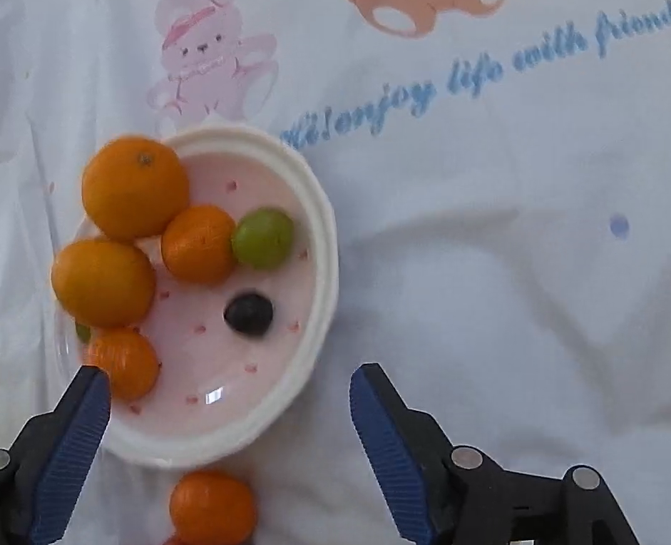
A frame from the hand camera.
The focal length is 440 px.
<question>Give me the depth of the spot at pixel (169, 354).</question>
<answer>Around 241 mm</answer>
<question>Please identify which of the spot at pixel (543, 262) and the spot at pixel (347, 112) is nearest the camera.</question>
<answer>The spot at pixel (543, 262)</answer>
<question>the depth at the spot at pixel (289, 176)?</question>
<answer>Around 223 mm</answer>
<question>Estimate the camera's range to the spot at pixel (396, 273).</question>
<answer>Around 201 mm</answer>
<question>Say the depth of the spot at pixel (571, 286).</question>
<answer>Around 170 mm</answer>
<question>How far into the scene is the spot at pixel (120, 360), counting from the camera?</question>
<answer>Around 214 mm</answer>
